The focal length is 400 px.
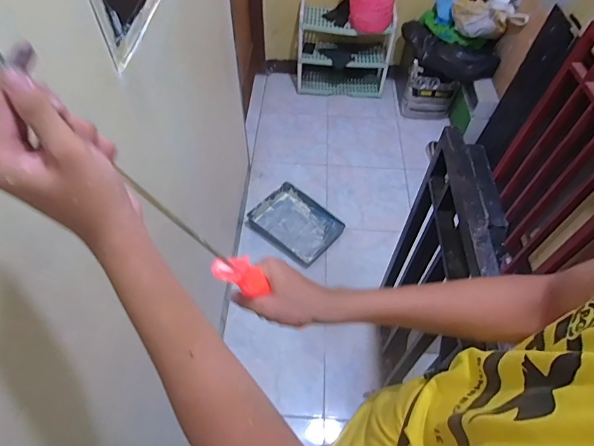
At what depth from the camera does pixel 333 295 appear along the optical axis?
46.7cm

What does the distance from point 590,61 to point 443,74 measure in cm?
80.3

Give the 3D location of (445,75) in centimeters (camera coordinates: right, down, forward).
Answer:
(77.3, -76.7, 207.2)

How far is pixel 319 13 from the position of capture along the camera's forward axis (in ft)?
6.903

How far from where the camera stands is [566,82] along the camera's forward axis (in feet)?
4.336

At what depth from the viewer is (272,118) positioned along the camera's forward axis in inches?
89.95

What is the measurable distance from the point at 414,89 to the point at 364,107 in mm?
306

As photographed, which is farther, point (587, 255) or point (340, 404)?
point (340, 404)

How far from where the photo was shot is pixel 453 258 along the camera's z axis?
823mm

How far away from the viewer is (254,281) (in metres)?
0.448

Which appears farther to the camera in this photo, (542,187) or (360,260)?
(360,260)

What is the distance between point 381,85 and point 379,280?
52.55 inches

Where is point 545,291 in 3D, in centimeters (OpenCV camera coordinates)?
(26.6, 7.3, 42.5)

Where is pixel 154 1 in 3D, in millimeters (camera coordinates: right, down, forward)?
(-258, -401, 720)

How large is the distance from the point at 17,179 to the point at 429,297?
41.0cm

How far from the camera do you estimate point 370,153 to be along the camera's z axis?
6.999 ft

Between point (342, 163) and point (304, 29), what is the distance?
79.7cm

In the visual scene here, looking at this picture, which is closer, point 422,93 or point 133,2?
point 133,2

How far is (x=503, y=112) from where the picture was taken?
2.050 meters

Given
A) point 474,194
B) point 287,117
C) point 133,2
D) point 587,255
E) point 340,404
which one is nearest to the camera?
point 133,2

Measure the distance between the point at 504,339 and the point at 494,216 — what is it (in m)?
0.361

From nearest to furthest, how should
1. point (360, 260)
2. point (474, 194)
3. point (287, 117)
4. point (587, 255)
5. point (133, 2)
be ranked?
point (133, 2)
point (474, 194)
point (587, 255)
point (360, 260)
point (287, 117)

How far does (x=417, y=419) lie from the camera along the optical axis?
1.259 feet
